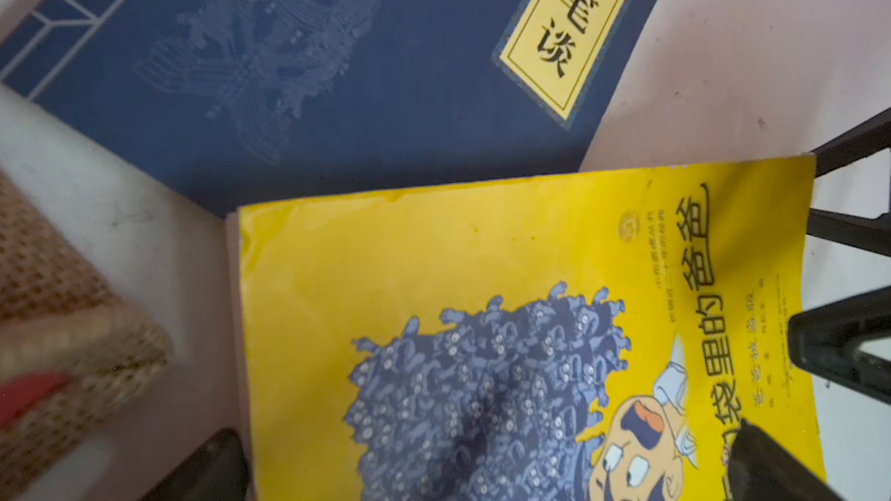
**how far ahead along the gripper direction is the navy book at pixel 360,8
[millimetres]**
The navy book at pixel 360,8: 71 mm.

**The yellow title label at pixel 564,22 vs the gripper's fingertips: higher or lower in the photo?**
In the photo, the yellow title label at pixel 564,22 appears higher than the gripper's fingertips.

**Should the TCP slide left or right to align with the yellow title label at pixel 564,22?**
Right, as far as I can tell.

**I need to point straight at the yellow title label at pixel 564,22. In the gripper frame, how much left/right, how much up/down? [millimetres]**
The alignment correction needed for the yellow title label at pixel 564,22 in the gripper frame is 28 mm to the right and 58 mm up.

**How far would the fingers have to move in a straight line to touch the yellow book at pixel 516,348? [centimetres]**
The fingertips are 2.9 cm from the yellow book at pixel 516,348.

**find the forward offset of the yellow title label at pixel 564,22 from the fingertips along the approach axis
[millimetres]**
About 106 mm.

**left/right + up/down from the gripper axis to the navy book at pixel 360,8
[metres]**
In the gripper's own frame, pointing the fingers straight at the navy book at pixel 360,8 calls for a shift of 0.032 m to the left and 0.068 m up.

